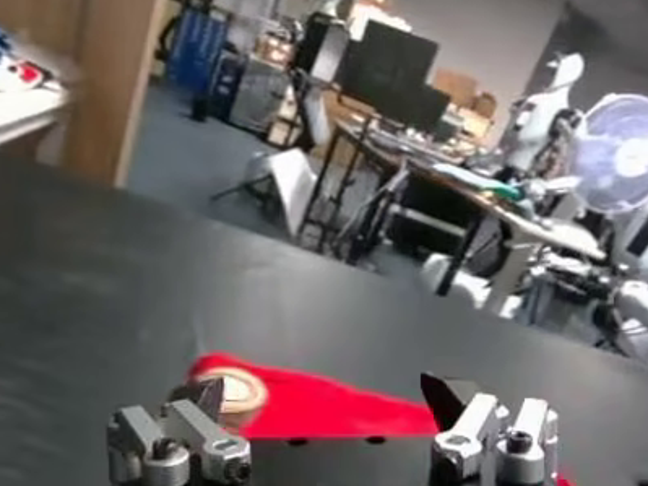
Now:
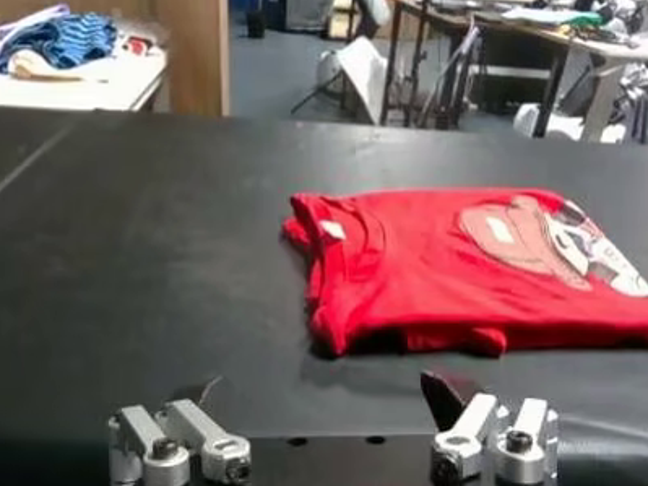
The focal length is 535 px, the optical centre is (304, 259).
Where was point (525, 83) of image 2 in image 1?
[439, 234]
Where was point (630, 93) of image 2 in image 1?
[533, 270]
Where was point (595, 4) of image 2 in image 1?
[512, 181]
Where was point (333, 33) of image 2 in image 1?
[272, 138]
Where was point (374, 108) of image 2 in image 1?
[293, 218]
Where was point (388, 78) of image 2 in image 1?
[314, 194]
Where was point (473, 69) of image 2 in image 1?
[394, 207]
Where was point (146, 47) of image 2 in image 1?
[42, 79]
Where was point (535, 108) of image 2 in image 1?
[444, 259]
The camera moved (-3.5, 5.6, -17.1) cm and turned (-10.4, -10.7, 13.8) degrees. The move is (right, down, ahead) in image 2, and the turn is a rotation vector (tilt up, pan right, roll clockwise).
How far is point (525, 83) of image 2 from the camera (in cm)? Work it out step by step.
In image 1: (439, 234)
Lens distortion: small
Corrected for the turn = (439, 234) rotated by (10.4, 10.7, -13.8) degrees = (534, 82)
Disparity in x = 534 − 525 = 9 px, too small to triangulate
Depth by eye ≈ 382.4 cm
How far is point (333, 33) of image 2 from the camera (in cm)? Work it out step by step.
In image 1: (272, 138)
Lens distortion: small
Corrected for the turn = (272, 138) rotated by (10.4, 10.7, -13.8) degrees = (331, 31)
Disparity in x = 331 − 333 = -2 px, too small to triangulate
Depth by eye ≈ 582.1 cm
